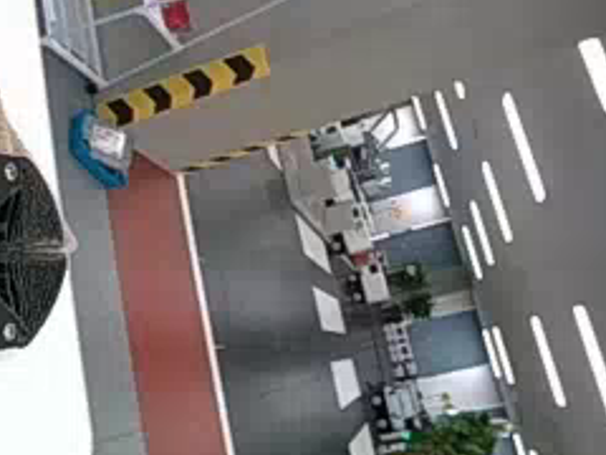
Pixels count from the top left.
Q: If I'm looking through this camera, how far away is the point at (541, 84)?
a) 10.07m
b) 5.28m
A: b) 5.28m
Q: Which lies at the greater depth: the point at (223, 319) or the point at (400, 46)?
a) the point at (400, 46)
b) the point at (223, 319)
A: b) the point at (223, 319)
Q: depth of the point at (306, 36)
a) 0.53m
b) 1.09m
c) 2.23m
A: c) 2.23m
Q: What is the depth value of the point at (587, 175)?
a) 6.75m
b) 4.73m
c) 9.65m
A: b) 4.73m
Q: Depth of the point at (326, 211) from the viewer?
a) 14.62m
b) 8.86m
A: b) 8.86m
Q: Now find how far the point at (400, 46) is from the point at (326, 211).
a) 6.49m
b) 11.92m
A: a) 6.49m
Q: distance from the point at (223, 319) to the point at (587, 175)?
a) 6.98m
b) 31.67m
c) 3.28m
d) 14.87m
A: c) 3.28m
